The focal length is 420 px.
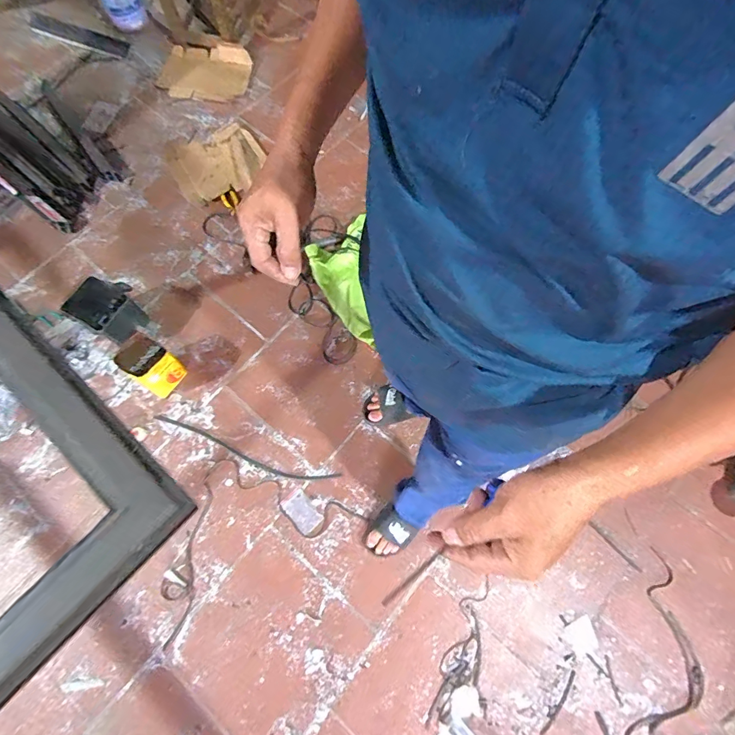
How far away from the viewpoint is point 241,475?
3.997ft

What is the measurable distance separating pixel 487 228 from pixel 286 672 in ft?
3.950

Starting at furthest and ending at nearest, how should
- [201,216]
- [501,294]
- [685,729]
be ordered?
1. [201,216]
2. [685,729]
3. [501,294]

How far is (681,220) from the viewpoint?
0.178 m

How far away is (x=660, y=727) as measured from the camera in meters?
1.026

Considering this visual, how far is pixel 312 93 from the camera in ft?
1.294

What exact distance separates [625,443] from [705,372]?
0.077 metres

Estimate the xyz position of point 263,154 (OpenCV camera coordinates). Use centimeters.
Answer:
(-40.6, -82.8, 164.1)

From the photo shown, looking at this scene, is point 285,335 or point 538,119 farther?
point 285,335

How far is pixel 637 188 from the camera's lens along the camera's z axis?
178mm

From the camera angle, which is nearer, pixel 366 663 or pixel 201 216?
pixel 366 663

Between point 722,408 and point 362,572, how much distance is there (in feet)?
3.372

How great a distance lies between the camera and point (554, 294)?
259 mm

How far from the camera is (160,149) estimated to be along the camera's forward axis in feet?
5.315

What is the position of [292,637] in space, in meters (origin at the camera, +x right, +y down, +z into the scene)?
(-0.192, 0.692, 1.083)

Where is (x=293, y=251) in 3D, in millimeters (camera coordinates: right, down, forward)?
(-78, -122, 444)

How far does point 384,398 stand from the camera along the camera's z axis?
1224mm

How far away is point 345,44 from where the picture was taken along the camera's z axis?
0.393 m

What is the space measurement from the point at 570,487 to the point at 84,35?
252.4 centimetres

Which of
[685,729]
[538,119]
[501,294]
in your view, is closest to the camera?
[538,119]

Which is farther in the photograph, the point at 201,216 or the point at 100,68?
the point at 100,68

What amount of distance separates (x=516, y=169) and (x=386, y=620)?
1.171 meters

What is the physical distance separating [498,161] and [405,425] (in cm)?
107.3
